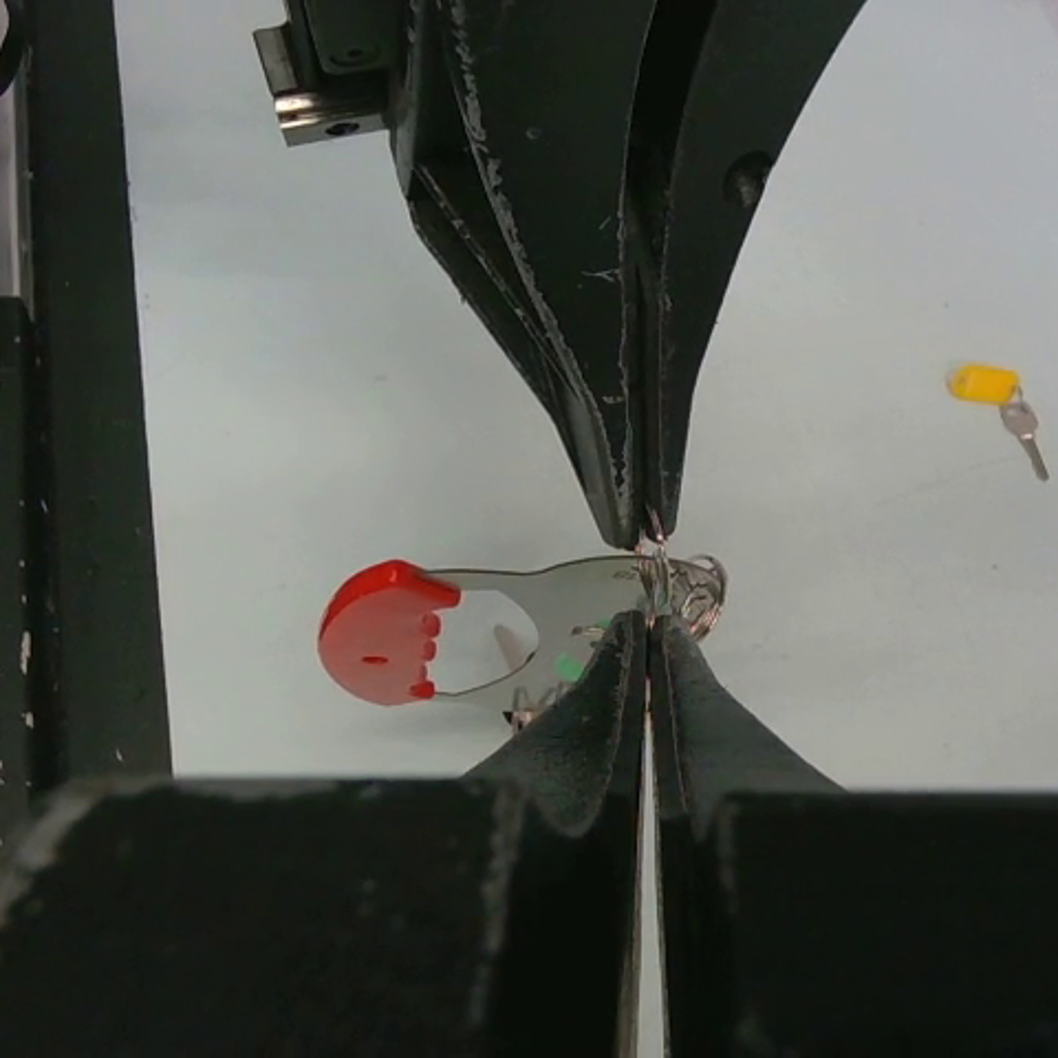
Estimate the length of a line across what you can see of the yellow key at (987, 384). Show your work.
Physical size ≈ 4.4 cm
Endpoints: (948, 379), (1016, 388)
Size in the image = √((1016 - 948)² + (388 - 379)²) = 69 px
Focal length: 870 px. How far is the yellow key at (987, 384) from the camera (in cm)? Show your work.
Depth = focal length · physical size / size in the image = 870 · 4.4 / 69 = 55.5 cm
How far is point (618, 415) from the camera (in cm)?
14.7
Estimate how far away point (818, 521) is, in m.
0.454
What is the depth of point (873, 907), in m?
0.032
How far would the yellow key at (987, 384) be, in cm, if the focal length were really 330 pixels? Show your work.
Depth = focal length · physical size / size in the image = 330 · 4.4 / 69 = 21.0 cm
